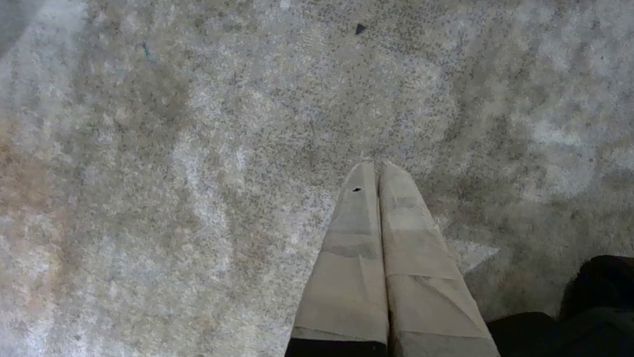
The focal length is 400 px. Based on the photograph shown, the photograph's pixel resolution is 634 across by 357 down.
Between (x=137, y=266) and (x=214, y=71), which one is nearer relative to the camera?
(x=214, y=71)

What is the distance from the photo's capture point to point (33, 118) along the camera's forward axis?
507 mm

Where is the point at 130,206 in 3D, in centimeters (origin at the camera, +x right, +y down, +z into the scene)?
(-24.0, 3.7, 52.1)

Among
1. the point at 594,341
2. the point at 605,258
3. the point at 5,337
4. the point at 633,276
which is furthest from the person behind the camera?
the point at 5,337

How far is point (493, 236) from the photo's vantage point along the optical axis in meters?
0.493

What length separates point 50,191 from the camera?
527 millimetres

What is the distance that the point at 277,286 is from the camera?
52.8 cm

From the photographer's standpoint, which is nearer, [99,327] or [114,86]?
[114,86]

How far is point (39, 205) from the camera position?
533mm

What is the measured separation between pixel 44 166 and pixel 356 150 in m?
0.398

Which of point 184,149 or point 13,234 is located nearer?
point 184,149

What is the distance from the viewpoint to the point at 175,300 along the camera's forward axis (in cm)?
54.5

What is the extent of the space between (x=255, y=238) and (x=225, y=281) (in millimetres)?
76

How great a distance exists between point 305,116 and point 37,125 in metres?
0.335

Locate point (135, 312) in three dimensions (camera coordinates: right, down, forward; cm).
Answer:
(-25.2, 18.8, 55.5)

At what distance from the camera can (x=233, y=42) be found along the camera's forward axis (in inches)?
18.39

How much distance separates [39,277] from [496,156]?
2.064 feet

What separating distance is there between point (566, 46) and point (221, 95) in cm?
40.4

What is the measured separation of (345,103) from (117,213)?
0.327 metres

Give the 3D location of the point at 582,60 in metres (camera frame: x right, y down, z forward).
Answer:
(0.305, -0.136, 0.440)

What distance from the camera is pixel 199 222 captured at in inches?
20.36

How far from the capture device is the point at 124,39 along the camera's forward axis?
0.476 m

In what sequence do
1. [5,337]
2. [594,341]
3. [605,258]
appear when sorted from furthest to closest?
1. [5,337]
2. [605,258]
3. [594,341]
